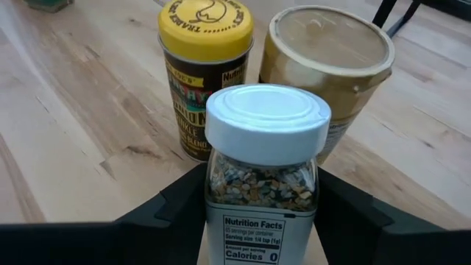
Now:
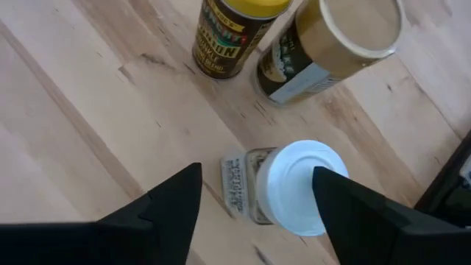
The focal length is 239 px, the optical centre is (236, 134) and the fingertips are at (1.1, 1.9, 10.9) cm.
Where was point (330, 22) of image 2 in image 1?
[292, 53]
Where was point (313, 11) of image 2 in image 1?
[271, 51]
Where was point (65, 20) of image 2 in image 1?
[60, 126]
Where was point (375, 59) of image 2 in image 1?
[369, 76]
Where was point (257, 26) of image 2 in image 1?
[217, 76]
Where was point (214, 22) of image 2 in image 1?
[178, 87]
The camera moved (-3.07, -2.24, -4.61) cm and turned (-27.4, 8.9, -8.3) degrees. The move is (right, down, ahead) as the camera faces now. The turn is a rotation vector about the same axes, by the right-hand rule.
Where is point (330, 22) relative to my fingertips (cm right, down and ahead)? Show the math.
Match in image 1: (292, 53)
Lens distortion: small
Without the rotation = (292, 53) rotated by (27.4, -8.9, 8.3) degrees = (290, -97)
Parallax in y = -97 - 22 = -119 px
Pixels from centre = -97 - 134 = -231 px
Depth = (focal length * move down - pixels from centre * move ahead) / parallax = (239 * (-2.24) - (-231) * (-4.61)) / (-119) = (-535.36 - 1064.91) / (-119) = -1600.27 / (-119) = 13.4 cm
Right of the camera = (x - centre x) * depth / focal length = (330 - 236) * 13.4 / 239 = 5.3 cm
Down from the camera = (y - centre y) * depth / focal length = (22 - 134) * 13.4 / 239 = -6.3 cm
From the fingertips = (right, down, depth) - fingertips = (5.3, -6.3, 13.4) - (1.1, 1.9, 10.9) = (4.2, -8.2, 2.5) cm
Would closing now pinch that exact spot? no
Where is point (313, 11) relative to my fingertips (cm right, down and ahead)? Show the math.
Match in image 1: (271, 51)
Lens distortion: small
Without the rotation = (271, 51) rotated by (27.4, -8.9, 8.3) degrees = (265, -108)
Parallax in y = -108 - 11 = -119 px
Pixels from centre = -108 - 134 = -242 px
Depth = (focal length * move down - pixels from centre * move ahead) / parallax = (239 * (-2.24) - (-242) * (-4.61)) / (-119) = (-535.36 - 1115.62) / (-119) = -1650.98 / (-119) = 13.9 cm
Right of the camera = (x - centre x) * depth / focal length = (313 - 236) * 13.9 / 239 = 4.5 cm
Down from the camera = (y - centre y) * depth / focal length = (11 - 134) * 13.9 / 239 = -7.2 cm
From the fingertips = (right, down, depth) - fingertips = (4.5, -7.2, 13.9) - (1.1, 1.9, 10.9) = (3.4, -9.1, 3.0) cm
Would closing now pinch that exact spot? no
